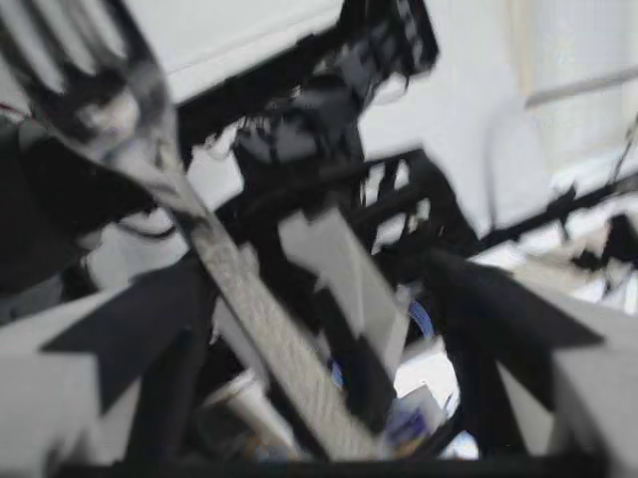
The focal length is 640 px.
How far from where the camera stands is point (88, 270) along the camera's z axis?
680 millimetres

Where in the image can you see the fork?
(249, 320)

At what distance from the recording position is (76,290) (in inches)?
25.77
